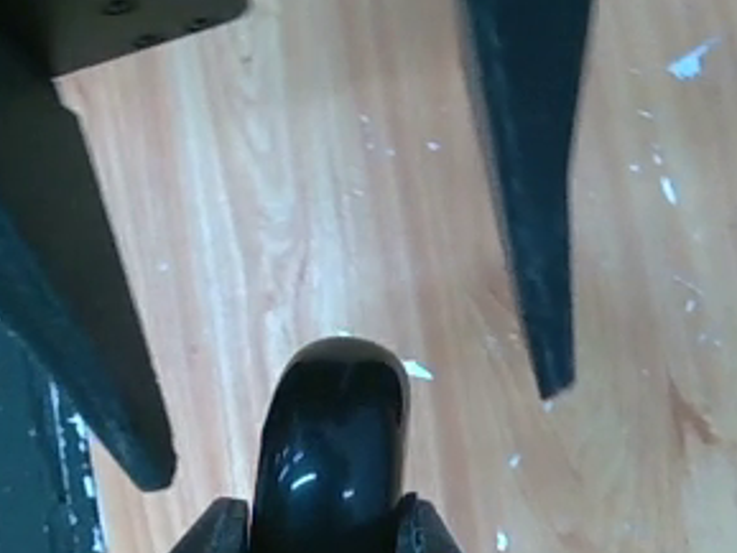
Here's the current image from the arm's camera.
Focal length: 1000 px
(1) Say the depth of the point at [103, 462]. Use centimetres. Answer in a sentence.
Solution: In camera coordinates, the point at [103, 462] has a depth of 34.6 centimetres.
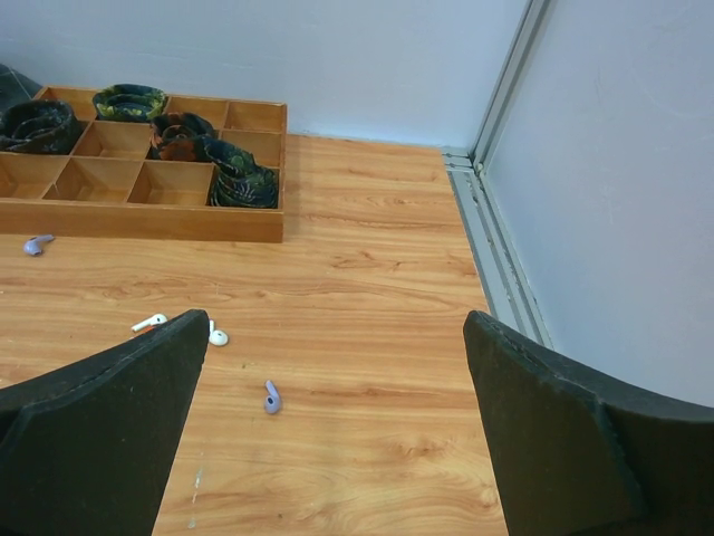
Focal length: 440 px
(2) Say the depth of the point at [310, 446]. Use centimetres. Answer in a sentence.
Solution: In camera coordinates, the point at [310, 446] has a depth of 37.3 centimetres.
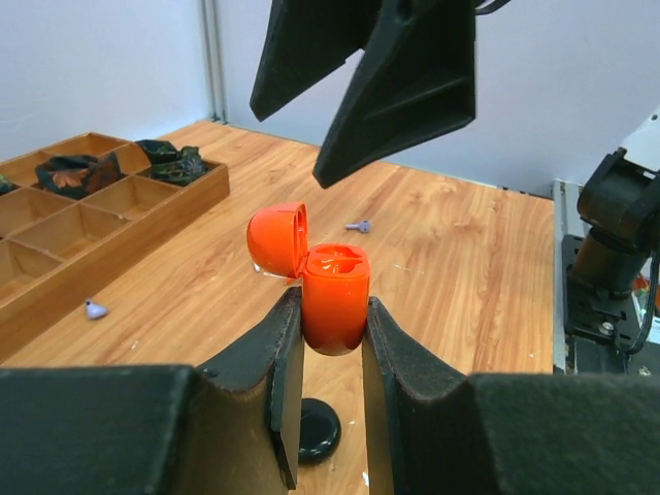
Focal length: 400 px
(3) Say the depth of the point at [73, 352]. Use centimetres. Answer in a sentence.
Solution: In camera coordinates, the point at [73, 352] has a depth of 34.9 centimetres.
